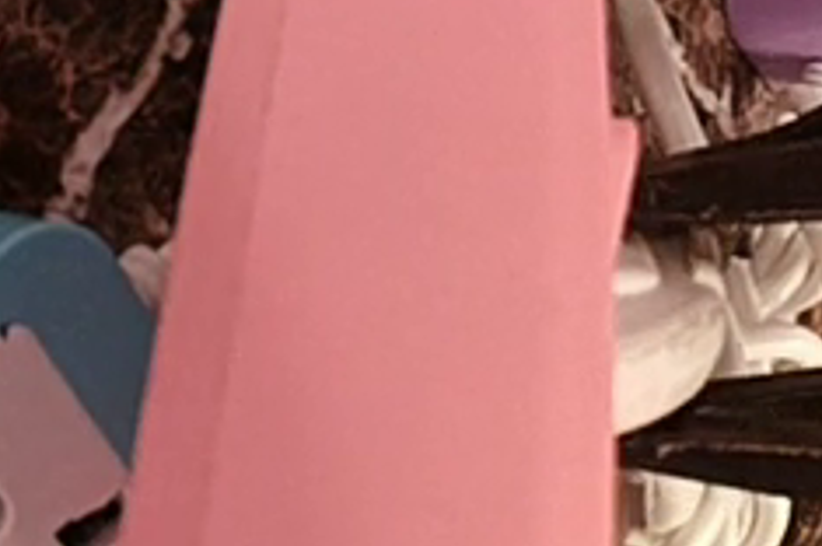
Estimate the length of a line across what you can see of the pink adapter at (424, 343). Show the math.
Actual size: about 2.9 cm
Opposite edges: (161, 318), (610, 361)
Size in the image = sqrt((610 - 161)^2 + (361 - 318)^2) = 451 px
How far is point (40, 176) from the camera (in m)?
0.166
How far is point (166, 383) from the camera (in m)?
0.074
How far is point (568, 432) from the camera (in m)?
0.071
